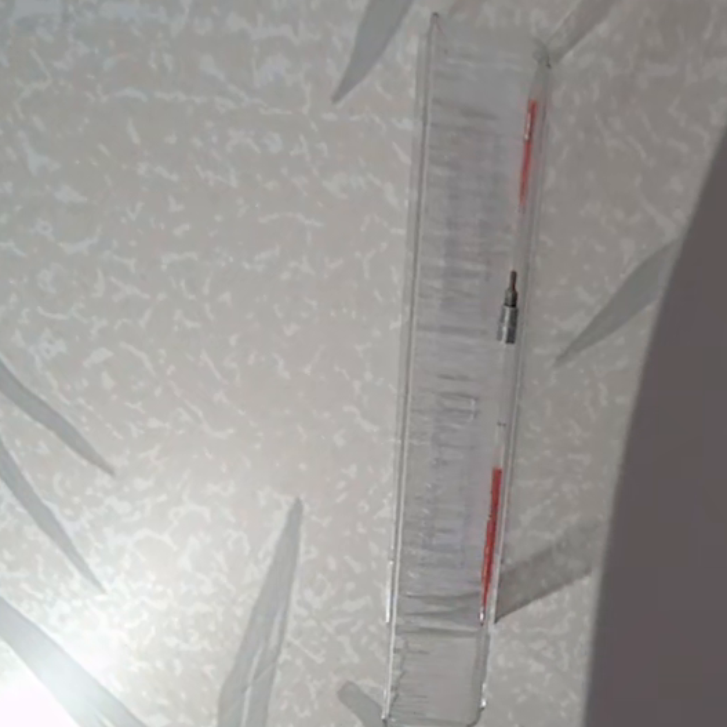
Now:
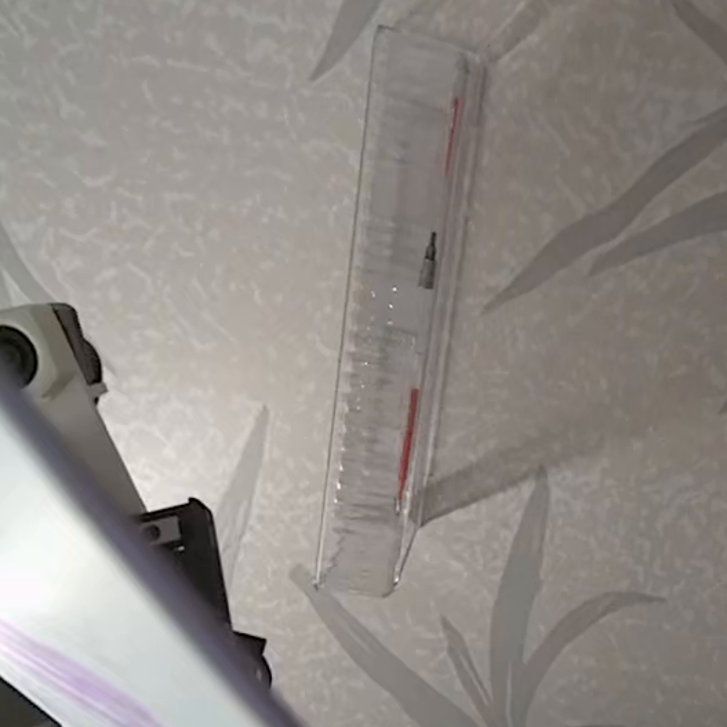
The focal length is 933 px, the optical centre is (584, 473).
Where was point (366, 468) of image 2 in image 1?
[427, 566]
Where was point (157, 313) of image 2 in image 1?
[161, 399]
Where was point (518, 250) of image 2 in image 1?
[595, 285]
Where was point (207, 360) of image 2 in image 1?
[224, 450]
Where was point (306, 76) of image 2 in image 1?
[328, 97]
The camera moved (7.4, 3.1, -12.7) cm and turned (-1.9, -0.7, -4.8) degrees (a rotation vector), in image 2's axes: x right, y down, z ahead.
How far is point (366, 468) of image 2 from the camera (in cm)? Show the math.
Same point in image 1: (427, 566)
Lens distortion: small
Corrected for the turn = (427, 566) rotated by (1.9, 0.7, 4.8) degrees = (433, 522)
Parallax in x = 433 - 366 = 67 px
Pixels from centre = 433 - 584 = -151 px
Depth = (focal length * move right - pixels from centre * move ahead) / parallax = (933 * 7.4 - (-151) * (-12.7)) / 67 = (6904.2 - 1917.7) / 67 = 4986.5 / 67 = 74.4 cm
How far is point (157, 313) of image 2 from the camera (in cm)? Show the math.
Same point in image 1: (161, 399)
Lens distortion: small, but non-square pixels can throw off triangulation
Estimated depth: about 73.1 cm
